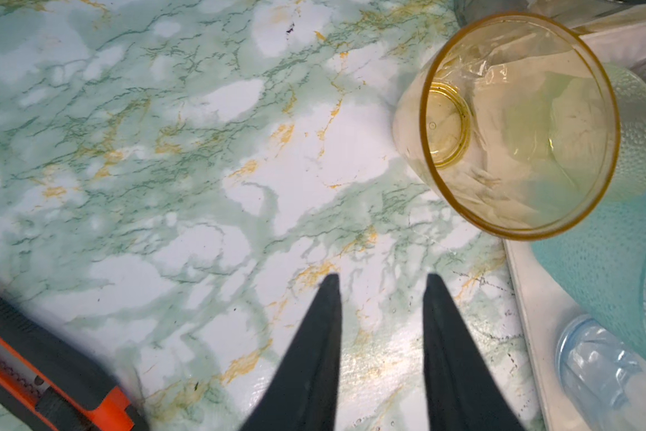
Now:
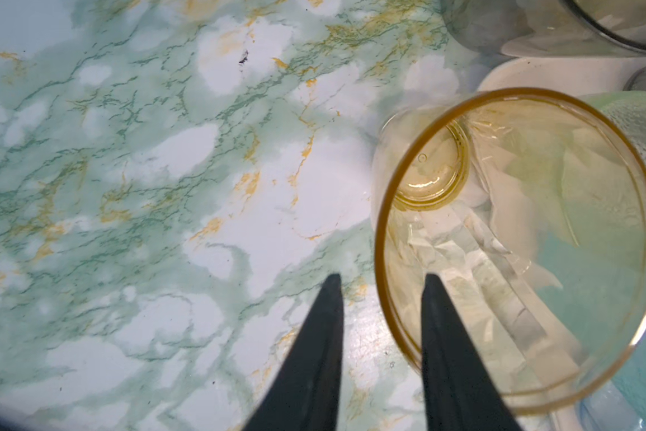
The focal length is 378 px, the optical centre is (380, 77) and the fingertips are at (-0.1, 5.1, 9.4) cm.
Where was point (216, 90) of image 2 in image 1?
[265, 52]
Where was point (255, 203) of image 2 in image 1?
[287, 151]
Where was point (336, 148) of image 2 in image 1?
[360, 111]
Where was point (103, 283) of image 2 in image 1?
[149, 207]
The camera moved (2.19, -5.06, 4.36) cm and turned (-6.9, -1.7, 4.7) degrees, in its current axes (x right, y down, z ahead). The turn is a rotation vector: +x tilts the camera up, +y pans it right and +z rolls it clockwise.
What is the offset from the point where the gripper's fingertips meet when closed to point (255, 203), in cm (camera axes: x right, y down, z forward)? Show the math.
Match in image 1: (287, 151)
Lens distortion: small
With the camera's turn undone = (287, 151) rotated by (6.9, 1.7, -4.7) degrees = (305, 111)
Disparity in y = 111 − 203 = -92 px
Pixels from centre = 111 − 77 = 34 px
Depth = (focal length × move down − pixels from centre × move ahead) ÷ disparity = (378 × (-5.06) − 34 × 4.36) ÷ (-92) = (-1912.68 − 148.24) ÷ (-92) = -2060.92 ÷ (-92) = 22.4 cm
Right of the camera ≈ -7.5 cm
Down from the camera ≈ 7.0 cm
Offset = (right, down, depth) − fingertips = (-7.5, 7.0, 22.4) − (-0.1, 5.1, 9.4) = (-7.4, 1.9, 13.0) cm
Between the fingers? no
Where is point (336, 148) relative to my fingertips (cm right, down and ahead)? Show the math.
Match in image 1: (360, 111)
Lens distortion: small
With the camera's turn undone = (360, 111) rotated by (6.9, 1.7, -4.7) degrees = (372, 66)
Disparity in y = 66 − 148 = -82 px
Pixels from centre = 66 − 77 = -11 px
Depth = (focal length × move down − pixels from centre × move ahead) ÷ disparity = (378 × (-5.06) − (-11) × 4.36) ÷ (-82) = (-1912.68 − (-47.96)) ÷ (-82) = -1864.72 ÷ (-82) = 22.7 cm
Right of the camera ≈ -2.6 cm
Down from the camera ≈ 4.0 cm
Offset = (right, down, depth) − fingertips = (-2.6, 4.0, 22.7) − (-0.1, 5.1, 9.4) = (-2.5, -1.1, 13.3) cm
Between the fingers? no
